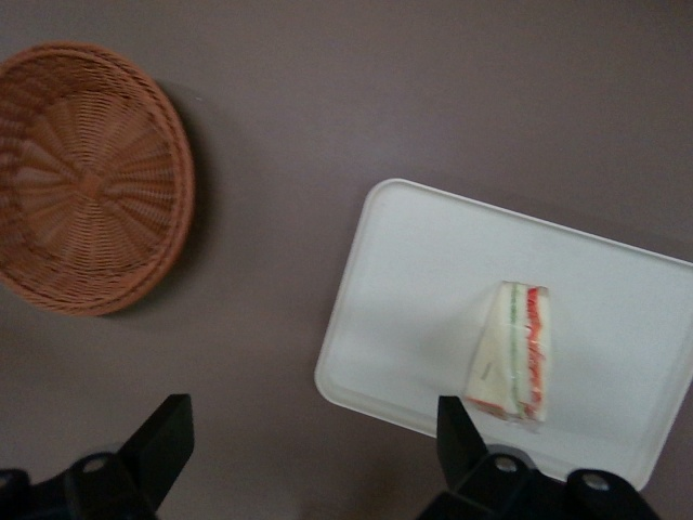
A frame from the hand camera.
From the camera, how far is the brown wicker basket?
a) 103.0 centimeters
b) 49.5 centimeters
b

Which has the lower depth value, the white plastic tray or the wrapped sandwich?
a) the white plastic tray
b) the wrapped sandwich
b

